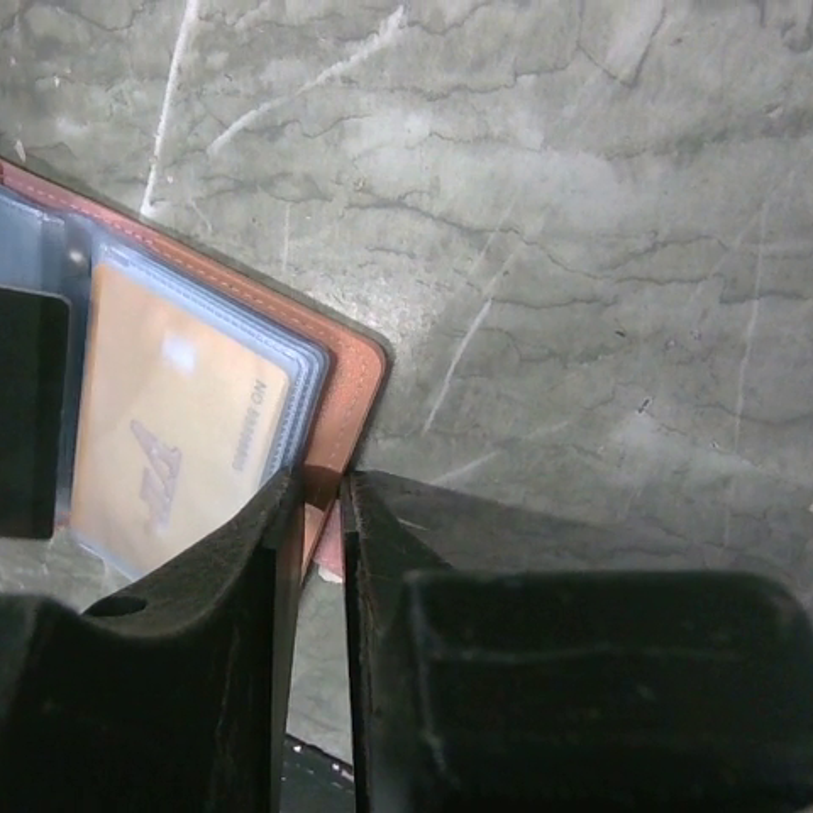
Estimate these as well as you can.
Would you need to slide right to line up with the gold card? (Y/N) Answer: N
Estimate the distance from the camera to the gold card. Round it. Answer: approximately 6 in
